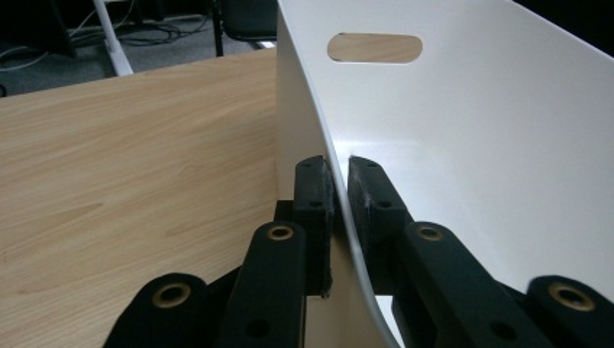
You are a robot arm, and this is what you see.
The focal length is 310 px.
**Question:** Say which is more distant from the camera: the thin white wall at (319, 137) or the spot at pixel (164, 84).
**Answer:** spot at pixel (164, 84)

**Question:** Check if the spot at pixel (493, 200) is closer to camera than the spot at pixel (561, 231). Answer yes or no.
**Answer:** no

**Question:** Give the 3D distance separating the thin white wall at (319, 137) and the spot at pixel (164, 84). I need it in mm. Number only.
**Answer:** 324

**Question:** What's the distance to the spot at pixel (545, 84) from the camera position? I need it in mm. Number only.
**Answer:** 220

